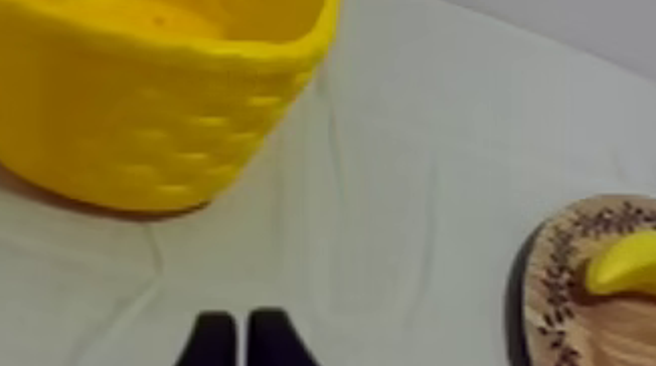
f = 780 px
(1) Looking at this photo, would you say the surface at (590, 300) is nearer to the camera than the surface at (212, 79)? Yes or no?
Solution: No
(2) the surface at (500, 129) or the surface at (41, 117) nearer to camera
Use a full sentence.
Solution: Looking at the surface at (500, 129) and the surface at (41, 117), what sits nearer the lens is the surface at (41, 117).
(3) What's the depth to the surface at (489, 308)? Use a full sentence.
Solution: Judging by eye, the surface at (489, 308) is 41.4 centimeters from the camera.
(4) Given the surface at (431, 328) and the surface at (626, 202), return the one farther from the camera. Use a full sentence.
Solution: In terms of distance to the camera, between the surface at (431, 328) and the surface at (626, 202) the larger belongs to the surface at (626, 202).
